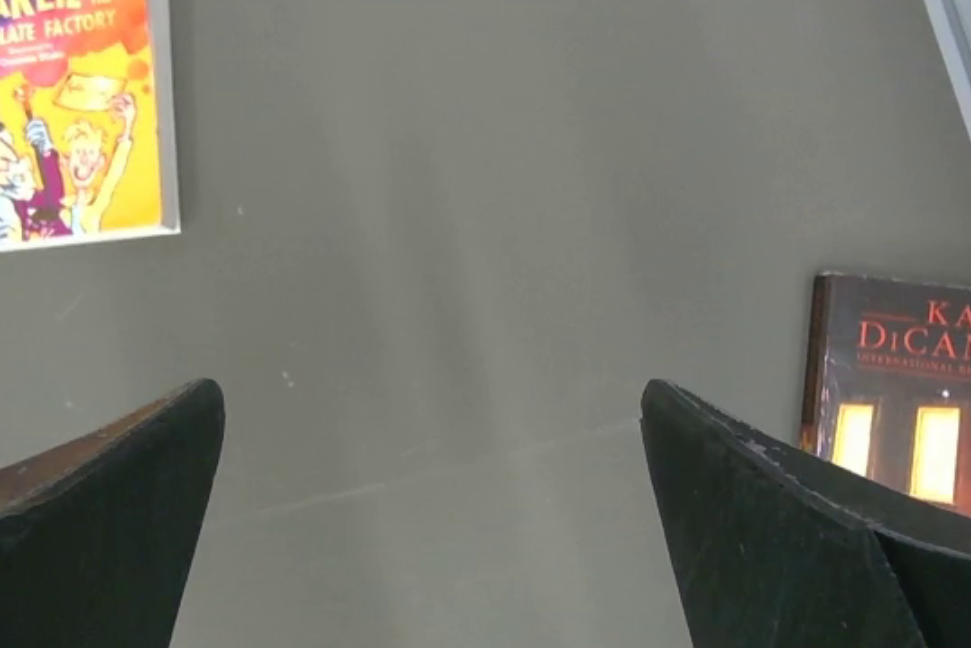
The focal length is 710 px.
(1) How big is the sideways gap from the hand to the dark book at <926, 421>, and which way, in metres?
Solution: Just about 0.214 metres right.
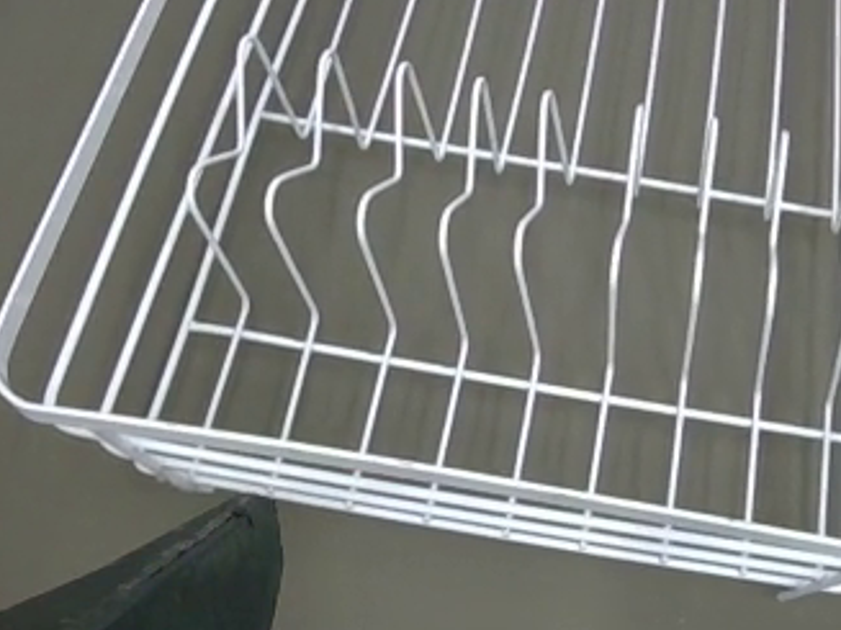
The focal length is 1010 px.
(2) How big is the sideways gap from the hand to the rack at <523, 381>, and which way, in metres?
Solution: Just about 0.019 metres left.
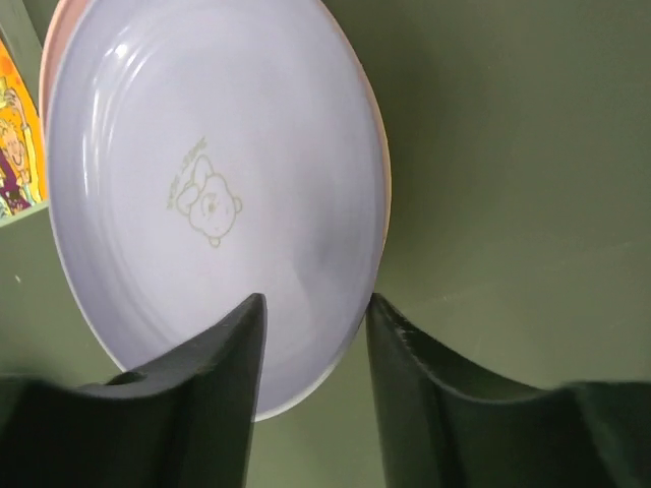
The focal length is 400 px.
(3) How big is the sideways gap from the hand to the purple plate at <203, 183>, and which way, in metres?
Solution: Just about 0.054 metres left.
